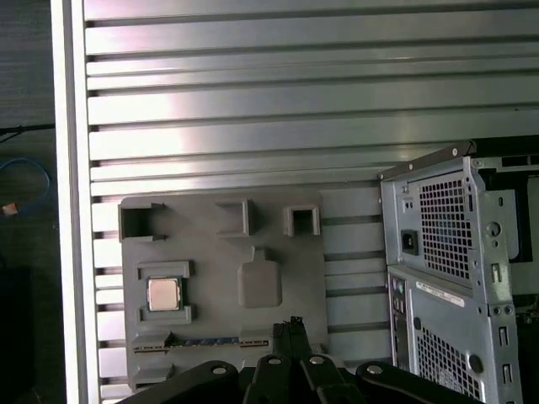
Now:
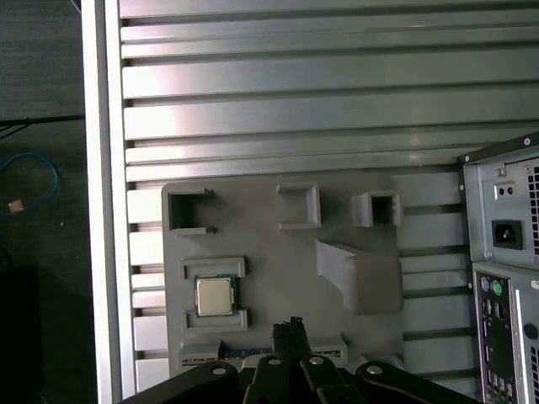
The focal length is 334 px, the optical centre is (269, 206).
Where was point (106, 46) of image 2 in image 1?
[74, 79]
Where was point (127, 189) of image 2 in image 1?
[92, 203]
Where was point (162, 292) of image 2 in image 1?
[122, 291]
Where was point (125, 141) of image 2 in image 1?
[91, 161]
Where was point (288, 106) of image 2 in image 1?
[230, 131]
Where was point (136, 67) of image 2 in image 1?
[101, 97]
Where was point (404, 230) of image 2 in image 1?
[331, 237]
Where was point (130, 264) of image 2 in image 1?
[95, 267]
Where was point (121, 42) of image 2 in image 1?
[87, 76]
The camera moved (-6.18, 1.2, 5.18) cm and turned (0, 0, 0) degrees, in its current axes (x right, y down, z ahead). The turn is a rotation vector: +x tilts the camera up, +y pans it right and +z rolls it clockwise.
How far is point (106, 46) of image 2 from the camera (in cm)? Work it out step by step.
Match in image 1: (74, 79)
Lens distortion: small
With the camera's turn undone = (74, 79) rotated by (0, 0, 0) degrees = (74, 79)
Shift in y = 79 - 46 = 33 px
Pixels from centre = 79 - 206 = -127 px
Depth = (focal length * move down - pixels from centre * move ahead) / shift = (334 * 1.2 - (-127) * 5.18) / 33 = (400.8 - (-657.86)) / 33 = 1058.66 / 33 = 32.1 cm
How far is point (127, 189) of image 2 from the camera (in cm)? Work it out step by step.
Match in image 1: (92, 203)
Lens distortion: small
With the camera's turn undone = (92, 203) rotated by (0, 0, 0) degrees = (92, 203)
Shift in x = 92 - 127 = -35 px
Pixels from centre = 92 - 269 = -177 px
Depth = (focal length * move right - pixels from centre * move ahead) / shift = (334 * (-6.18) - (-177) * 5.18) / (-35) = (-2064.12 - (-916.86)) / (-35) = -1147.26 / (-35) = 32.8 cm
